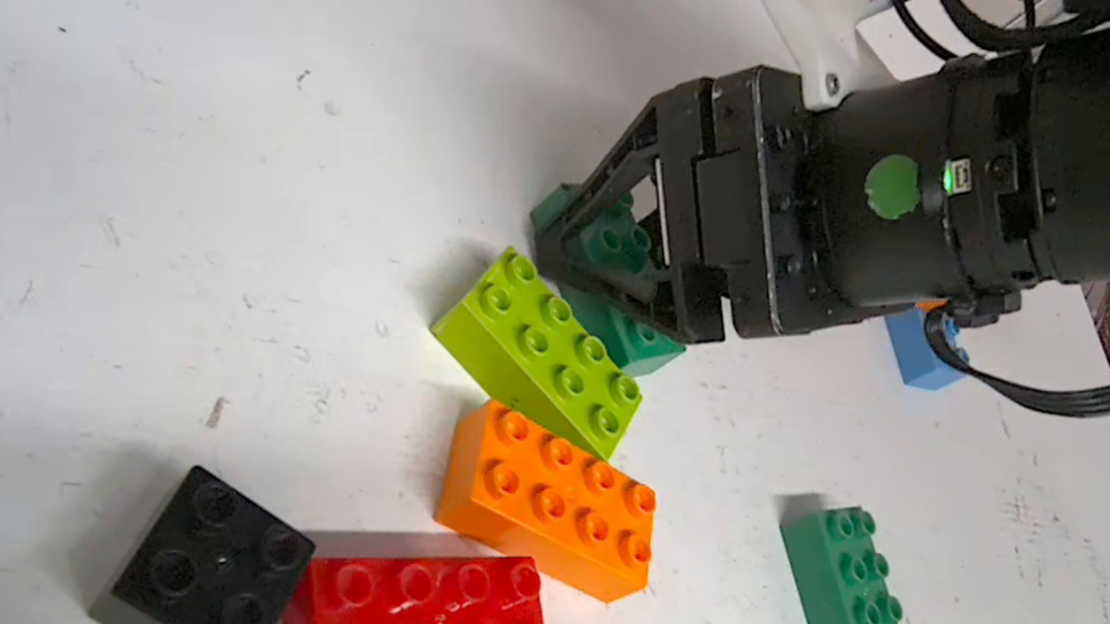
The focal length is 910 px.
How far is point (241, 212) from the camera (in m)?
0.246
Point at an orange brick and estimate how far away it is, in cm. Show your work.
Location: (535, 496)
Edges: (452, 454), (650, 552)
Apparent size = sqrt((650 - 452)^2 + (552 - 454)^2) = 221 px
True size: about 6.6 cm
Depth = focal length * true size / apparent size = 910 * 6.6 / 221 = 27.2 cm
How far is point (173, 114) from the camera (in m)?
0.243
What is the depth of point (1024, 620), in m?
0.463
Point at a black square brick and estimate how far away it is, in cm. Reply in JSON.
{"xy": [195, 601], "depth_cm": 18.4}
